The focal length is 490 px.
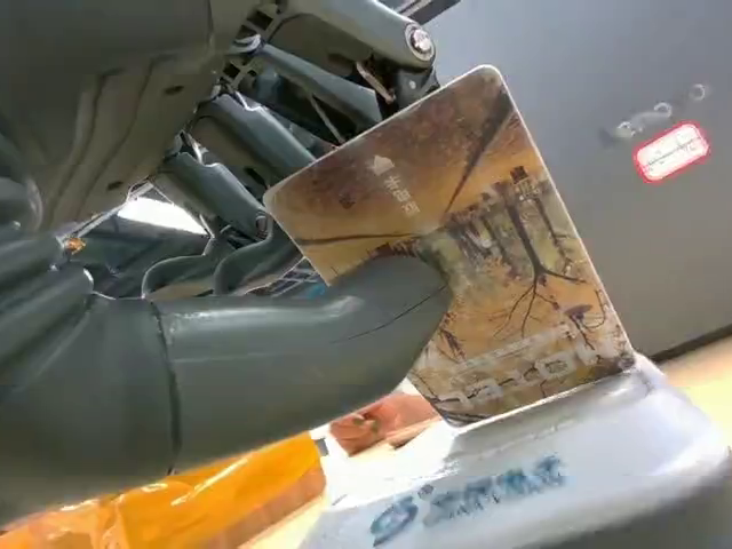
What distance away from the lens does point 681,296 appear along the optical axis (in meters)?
0.254

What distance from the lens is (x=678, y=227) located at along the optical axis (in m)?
0.253

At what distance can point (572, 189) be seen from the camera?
0.898ft

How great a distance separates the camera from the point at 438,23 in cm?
29.8

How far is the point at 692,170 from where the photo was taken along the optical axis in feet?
0.814

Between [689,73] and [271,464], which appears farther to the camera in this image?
[271,464]

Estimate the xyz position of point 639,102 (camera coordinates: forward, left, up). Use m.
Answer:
(0.256, -0.150, 0.094)

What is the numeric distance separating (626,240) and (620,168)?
0.040 meters

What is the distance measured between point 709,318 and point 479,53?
0.655 ft

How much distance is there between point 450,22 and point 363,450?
0.415 meters

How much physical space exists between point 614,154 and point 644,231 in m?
0.046

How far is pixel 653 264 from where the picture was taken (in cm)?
25.9

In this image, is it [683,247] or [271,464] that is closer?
[683,247]

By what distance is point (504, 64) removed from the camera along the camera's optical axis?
0.283 metres

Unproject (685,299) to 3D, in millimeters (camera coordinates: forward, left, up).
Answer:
(253, -176, -13)

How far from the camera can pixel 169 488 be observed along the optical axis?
269 millimetres
